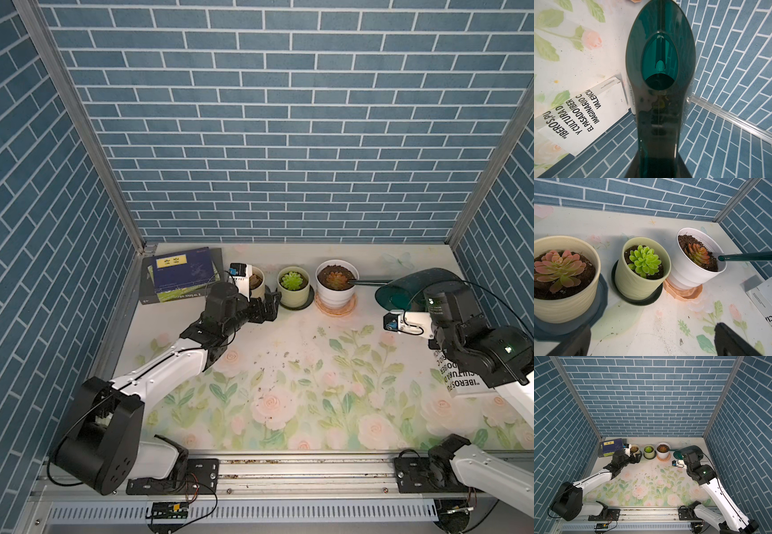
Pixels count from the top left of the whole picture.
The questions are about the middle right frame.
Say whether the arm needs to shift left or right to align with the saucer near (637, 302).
left
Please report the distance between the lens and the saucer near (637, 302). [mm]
281
